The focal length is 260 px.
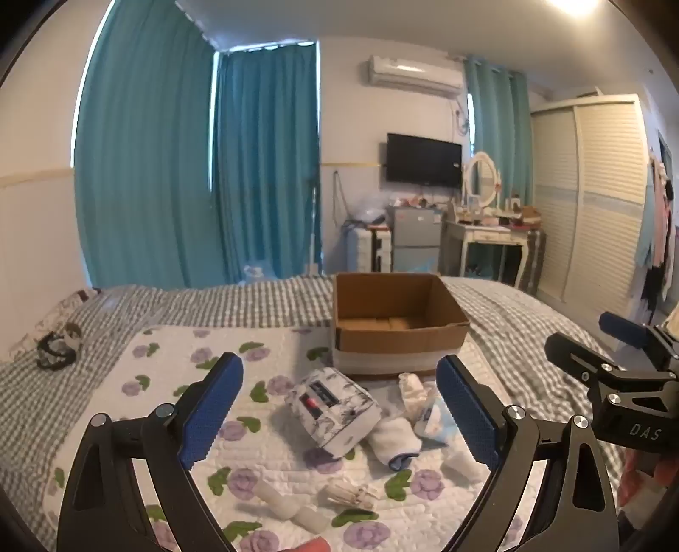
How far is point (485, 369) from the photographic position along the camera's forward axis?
408 mm

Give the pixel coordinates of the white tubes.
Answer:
(293,510)

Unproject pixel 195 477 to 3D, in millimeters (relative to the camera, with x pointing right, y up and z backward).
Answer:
(-178, -243, -227)

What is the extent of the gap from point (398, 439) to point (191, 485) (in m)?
0.28

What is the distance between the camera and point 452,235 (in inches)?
81.62

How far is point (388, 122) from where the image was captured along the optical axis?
190.8 centimetres

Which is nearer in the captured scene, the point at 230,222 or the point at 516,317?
the point at 516,317

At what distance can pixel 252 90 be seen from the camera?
174.7 centimetres

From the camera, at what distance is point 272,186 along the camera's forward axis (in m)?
2.07

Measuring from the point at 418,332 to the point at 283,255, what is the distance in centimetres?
200.9

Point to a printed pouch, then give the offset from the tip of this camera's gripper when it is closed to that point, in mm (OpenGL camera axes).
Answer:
(335,408), offset (-1, -106, -146)

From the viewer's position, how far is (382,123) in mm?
1916

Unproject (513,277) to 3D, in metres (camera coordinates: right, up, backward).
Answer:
(1.728, 0.074, -2.141)

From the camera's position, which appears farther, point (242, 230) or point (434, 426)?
point (242, 230)

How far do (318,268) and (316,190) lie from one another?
688 mm

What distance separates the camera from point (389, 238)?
6.100ft

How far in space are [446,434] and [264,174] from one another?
2.22 metres

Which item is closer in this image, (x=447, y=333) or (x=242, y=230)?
(x=447, y=333)

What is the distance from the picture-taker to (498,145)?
6.253ft
